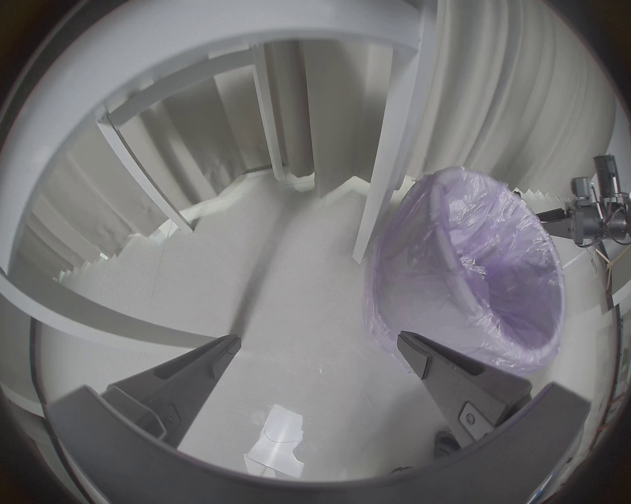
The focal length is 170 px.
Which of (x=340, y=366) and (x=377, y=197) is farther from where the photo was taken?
(x=340, y=366)

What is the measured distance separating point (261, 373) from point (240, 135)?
23.94 inches

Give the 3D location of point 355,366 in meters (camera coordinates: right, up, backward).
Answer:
(0.075, -0.206, -0.269)

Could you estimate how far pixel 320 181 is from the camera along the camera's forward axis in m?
0.405

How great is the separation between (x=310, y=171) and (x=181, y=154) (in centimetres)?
36.8

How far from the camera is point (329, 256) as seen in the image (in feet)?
1.275

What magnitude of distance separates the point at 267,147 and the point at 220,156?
151mm

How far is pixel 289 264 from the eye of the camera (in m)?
0.384

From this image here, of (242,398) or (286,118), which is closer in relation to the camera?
(242,398)

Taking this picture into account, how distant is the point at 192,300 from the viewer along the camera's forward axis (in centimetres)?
34.8

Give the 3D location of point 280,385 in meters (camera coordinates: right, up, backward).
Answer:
(-0.061, -0.241, -0.257)

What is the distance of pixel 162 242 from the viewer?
0.446 metres

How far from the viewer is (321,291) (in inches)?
13.69

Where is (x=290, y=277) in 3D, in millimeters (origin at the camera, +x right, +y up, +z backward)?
(-51, -55, -368)

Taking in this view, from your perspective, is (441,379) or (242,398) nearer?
(441,379)

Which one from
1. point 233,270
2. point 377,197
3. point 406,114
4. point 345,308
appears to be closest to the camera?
point 406,114

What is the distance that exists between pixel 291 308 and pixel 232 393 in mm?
209

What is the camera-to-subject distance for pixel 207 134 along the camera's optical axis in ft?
1.133

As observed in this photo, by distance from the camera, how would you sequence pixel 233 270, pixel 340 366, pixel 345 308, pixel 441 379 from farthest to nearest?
pixel 233 270 → pixel 345 308 → pixel 340 366 → pixel 441 379

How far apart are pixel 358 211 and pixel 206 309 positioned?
45.3cm

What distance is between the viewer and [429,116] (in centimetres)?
30.1

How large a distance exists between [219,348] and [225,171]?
0.531 metres

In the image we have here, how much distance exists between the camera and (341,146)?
0.355 metres
